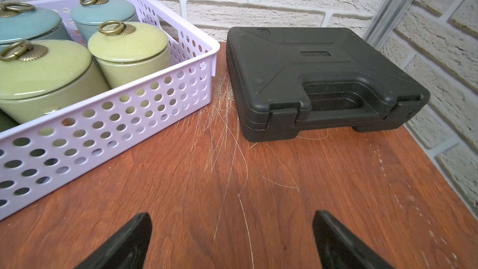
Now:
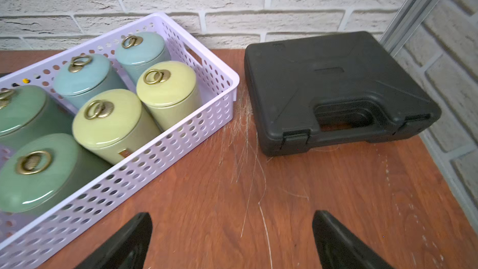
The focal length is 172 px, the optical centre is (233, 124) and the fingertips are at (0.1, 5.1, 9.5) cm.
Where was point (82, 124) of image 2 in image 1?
out of view
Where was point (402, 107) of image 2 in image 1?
[392, 86]
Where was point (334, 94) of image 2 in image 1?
[323, 72]
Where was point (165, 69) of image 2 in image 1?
[129, 24]
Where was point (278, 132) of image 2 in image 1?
[264, 103]
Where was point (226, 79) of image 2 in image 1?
[205, 49]
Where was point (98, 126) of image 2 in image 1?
[16, 72]
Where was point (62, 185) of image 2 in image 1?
out of view
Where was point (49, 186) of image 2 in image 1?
out of view
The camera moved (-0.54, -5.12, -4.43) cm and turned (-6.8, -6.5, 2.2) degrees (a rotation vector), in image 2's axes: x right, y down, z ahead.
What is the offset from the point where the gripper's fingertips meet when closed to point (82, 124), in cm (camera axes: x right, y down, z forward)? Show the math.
Match in image 1: out of view, so can't triangulate
Depth ≈ 20.2 cm
Right of the camera = (x - centre x) · depth / focal length = (82 - 233) · 20.2 / 172 = -17.7 cm
Down from the camera = (y - centre y) · depth / focal length = (124 - 124) · 20.2 / 172 = 0.0 cm
Offset = (right, down, depth) - fingertips = (-17.7, 0.0, 20.2) - (0.1, 5.1, 9.5) = (-17.8, -5.1, 10.7) cm
Between the fingers? no
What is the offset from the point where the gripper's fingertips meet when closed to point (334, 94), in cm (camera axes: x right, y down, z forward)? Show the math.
Match in image 1: (323, 72)
Lens distortion: small
With the camera's turn undone = (323, 72) rotated by (6.8, 6.5, -2.2) degrees = (352, 40)
Shift in y = 40 - 94 = -54 px
Pixels from centre = 40 - 124 = -84 px
Depth = (focal length · move down - pixels from centre · move ahead) / shift = (172 · (-5.12) - (-84) · (-4.43)) / (-54) = (-880.64 - 372.12) / (-54) = -1252.76 / (-54) = 23.2 cm
Right of the camera ≈ 13.6 cm
Down from the camera ≈ -3.8 cm
Offset = (right, down, depth) - fingertips = (13.6, -3.8, 23.2) - (0.1, 5.1, 9.5) = (13.5, -8.9, 13.7) cm
Between the fingers? no
